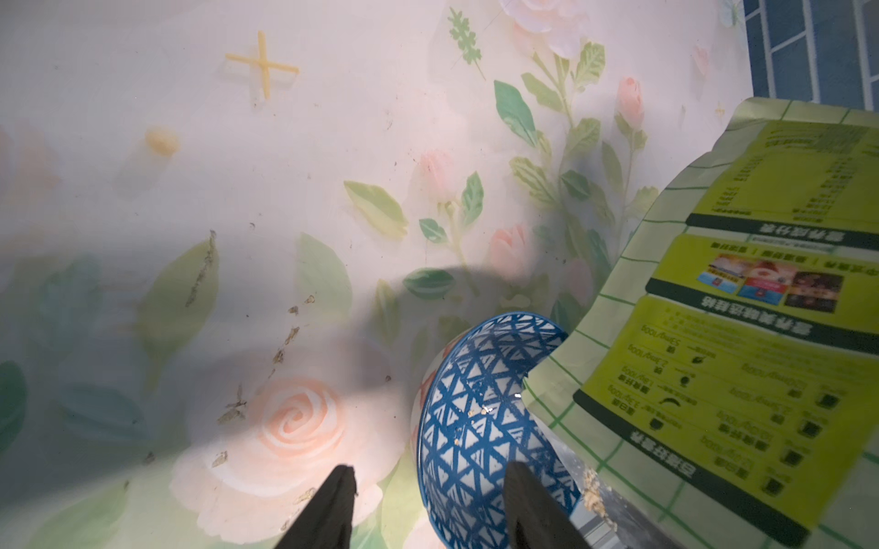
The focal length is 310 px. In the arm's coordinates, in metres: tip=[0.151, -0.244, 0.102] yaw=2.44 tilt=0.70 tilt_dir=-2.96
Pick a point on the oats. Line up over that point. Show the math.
Oats: at (595, 491)
Spot straight below the gripper: (352, 395)
Gap right in the picture: about 0.088 m
Gap up in the picture: about -0.032 m
Picture right, in the arm's axes = (cos(yaw), sin(yaw)) = (cos(2.44), sin(2.44)) = (-0.764, 0.645)
Picture up, in the arm's axes = (-sin(yaw), cos(yaw)) = (-0.645, -0.764)
Move = gap right * picture right + gap up * picture up = 0.088 * (-0.764, 0.645) + (-0.032) * (-0.645, -0.764) = (-0.047, 0.081) m
Target = tip + move = (0.151, -0.244) + (-0.047, 0.081) = (0.104, -0.163) m
Length of the move = sqrt((-0.047)^2 + 0.081^2) = 0.094 m
Lined up before moving (within 0.02 m)? 0.094 >= 0.02, so no
